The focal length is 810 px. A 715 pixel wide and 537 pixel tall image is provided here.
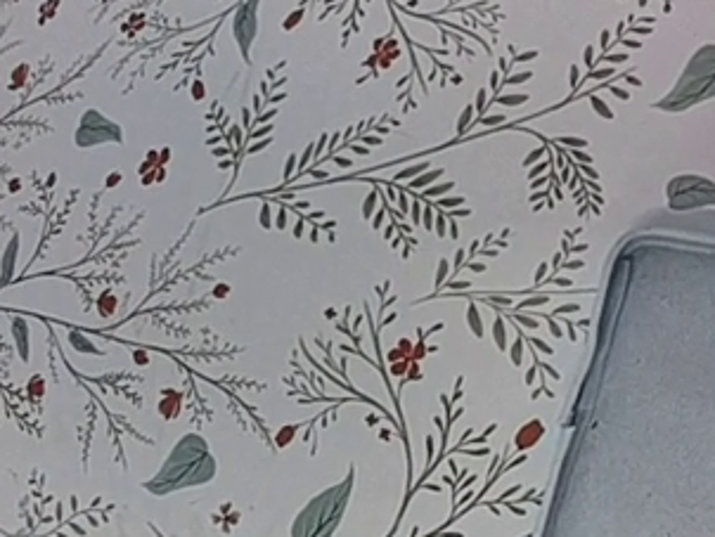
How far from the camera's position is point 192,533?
10.97 inches

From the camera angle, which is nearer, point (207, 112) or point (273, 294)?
point (273, 294)

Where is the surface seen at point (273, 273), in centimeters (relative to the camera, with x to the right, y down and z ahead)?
(-3.0, 0.2, 29.0)

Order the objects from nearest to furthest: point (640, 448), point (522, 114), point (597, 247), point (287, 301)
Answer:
point (640, 448) < point (597, 247) < point (522, 114) < point (287, 301)

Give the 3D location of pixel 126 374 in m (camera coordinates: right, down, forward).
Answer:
(-0.091, 0.042, 0.309)

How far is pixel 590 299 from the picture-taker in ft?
0.78

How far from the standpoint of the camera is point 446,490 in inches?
9.55

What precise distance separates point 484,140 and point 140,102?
0.16 meters

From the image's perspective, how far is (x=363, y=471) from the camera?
0.841 feet

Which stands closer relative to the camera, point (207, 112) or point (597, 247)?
point (597, 247)

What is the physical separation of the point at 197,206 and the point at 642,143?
16.9 cm

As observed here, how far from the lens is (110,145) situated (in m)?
0.35

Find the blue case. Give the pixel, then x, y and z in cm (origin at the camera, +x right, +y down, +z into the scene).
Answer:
(687, 474), at (9.2, 5.8, 20.8)

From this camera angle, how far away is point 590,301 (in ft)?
0.78

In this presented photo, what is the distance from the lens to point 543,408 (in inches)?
9.29

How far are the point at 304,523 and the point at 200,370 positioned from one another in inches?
2.78

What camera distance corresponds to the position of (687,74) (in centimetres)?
24.0

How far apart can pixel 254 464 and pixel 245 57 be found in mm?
162
